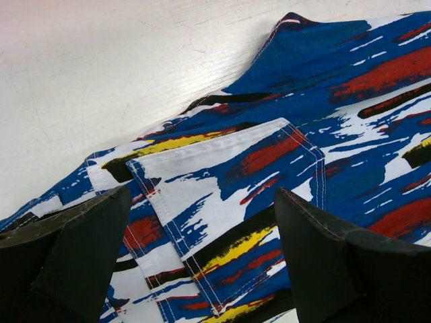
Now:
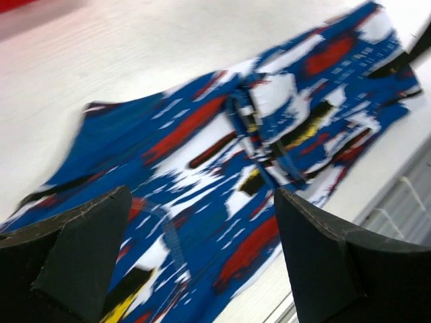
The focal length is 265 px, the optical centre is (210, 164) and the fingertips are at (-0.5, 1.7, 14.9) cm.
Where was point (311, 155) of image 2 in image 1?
out of view
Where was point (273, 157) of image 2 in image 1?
out of view
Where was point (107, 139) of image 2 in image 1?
[295, 60]
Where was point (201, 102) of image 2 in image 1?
[403, 47]
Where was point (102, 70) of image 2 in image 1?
out of view
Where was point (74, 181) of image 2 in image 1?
[249, 96]
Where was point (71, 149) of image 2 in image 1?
[255, 60]
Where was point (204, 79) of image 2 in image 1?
[418, 20]
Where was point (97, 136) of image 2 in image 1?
[288, 53]
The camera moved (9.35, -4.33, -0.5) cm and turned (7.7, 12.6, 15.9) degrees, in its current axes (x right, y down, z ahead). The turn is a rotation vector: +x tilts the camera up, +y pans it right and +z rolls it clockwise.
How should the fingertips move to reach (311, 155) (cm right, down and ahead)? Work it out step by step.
In image 1: out of view, so can't triangulate
Estimated depth: about 33.4 cm
Right of the camera = (x - centre x) * depth / focal length = (311 - 210) * 33.4 / 265 = 12.7 cm
Down from the camera = (y - centre y) * depth / focal length = (155 - 164) * 33.4 / 265 = -1.1 cm
From the fingertips = (right, down, depth) - fingertips = (12.7, -1.1, 33.4) - (-0.5, 1.7, 14.9) = (13.2, -2.8, 18.5) cm
Between the fingers? no
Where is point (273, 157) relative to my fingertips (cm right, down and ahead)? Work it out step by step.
In image 1: out of view, so can't triangulate
Estimated depth: about 31.5 cm
Right of the camera = (x - centre x) * depth / focal length = (273 - 210) * 31.5 / 265 = 7.5 cm
Down from the camera = (y - centre y) * depth / focal length = (157 - 164) * 31.5 / 265 = -0.8 cm
From the fingertips = (right, down, depth) - fingertips = (7.5, -0.8, 31.5) - (-0.5, 1.7, 14.9) = (8.0, -2.5, 16.6) cm
Between the fingers? no
